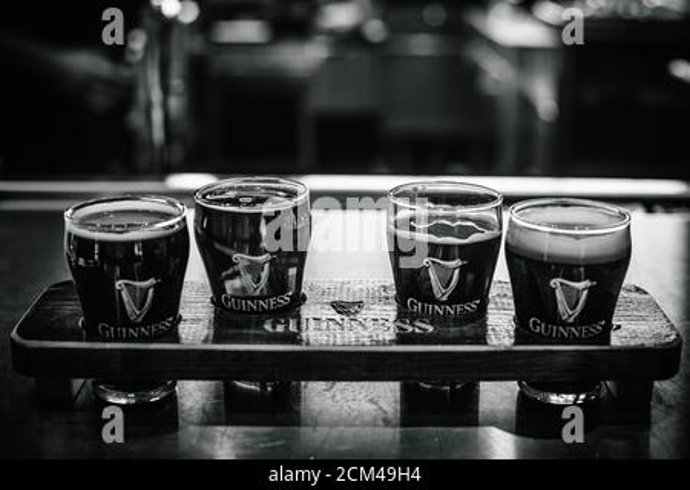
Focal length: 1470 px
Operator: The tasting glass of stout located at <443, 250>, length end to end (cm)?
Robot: 10.5 centimetres end to end.
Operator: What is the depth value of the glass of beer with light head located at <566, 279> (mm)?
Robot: Looks like 716 millimetres.
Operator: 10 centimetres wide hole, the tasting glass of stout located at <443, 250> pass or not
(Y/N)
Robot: Y
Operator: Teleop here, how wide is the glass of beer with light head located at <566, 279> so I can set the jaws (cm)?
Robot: About 5.4 centimetres across.
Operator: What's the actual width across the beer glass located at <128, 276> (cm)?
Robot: 5.4 centimetres, roughly.
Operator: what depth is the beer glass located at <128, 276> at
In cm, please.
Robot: Around 71.2 centimetres.
